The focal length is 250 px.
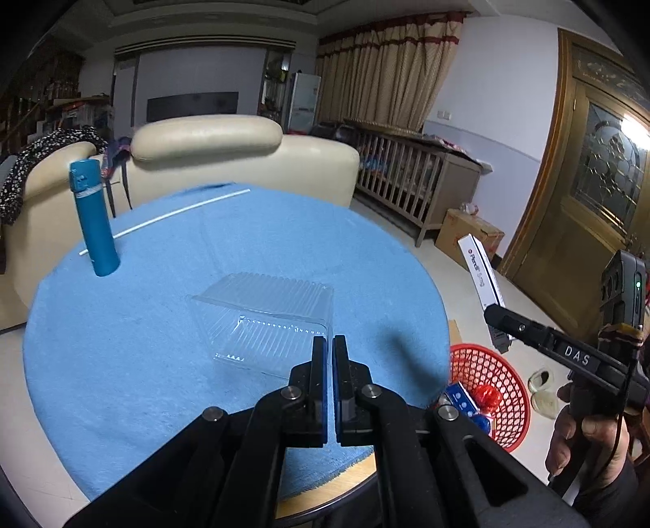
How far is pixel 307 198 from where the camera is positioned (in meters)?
0.78

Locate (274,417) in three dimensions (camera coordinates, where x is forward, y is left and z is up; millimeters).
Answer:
(65, 15, -42)

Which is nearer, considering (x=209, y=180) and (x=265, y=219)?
(x=265, y=219)

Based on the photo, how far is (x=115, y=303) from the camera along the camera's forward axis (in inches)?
11.82

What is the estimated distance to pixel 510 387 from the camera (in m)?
0.36

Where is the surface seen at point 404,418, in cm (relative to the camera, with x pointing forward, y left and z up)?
(6.4, -2.4, -4.3)

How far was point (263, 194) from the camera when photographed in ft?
2.46

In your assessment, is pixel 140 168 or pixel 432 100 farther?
pixel 432 100

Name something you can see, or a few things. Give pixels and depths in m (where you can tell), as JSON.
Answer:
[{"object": "blue bottle", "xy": [94, 219]}, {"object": "cardboard box", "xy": [469, 239]}, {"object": "thin white straw", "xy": [177, 212], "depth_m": 0.577}, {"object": "cream sofa", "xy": [228, 163], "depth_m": 0.724}, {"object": "clear plastic clamshell container", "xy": [268, 321]}, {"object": "blue tablecloth", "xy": [163, 325], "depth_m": 0.294}]

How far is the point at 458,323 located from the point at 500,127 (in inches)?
74.02

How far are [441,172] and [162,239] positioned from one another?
1873mm

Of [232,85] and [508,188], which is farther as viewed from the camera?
[232,85]

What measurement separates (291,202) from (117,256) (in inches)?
19.99

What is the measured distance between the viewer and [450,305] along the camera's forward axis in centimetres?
145.0

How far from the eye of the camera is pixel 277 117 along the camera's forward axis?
4.08m

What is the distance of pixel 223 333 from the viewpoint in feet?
0.57

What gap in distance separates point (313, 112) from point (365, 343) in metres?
4.84

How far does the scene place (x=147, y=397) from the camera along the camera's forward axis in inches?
8.15
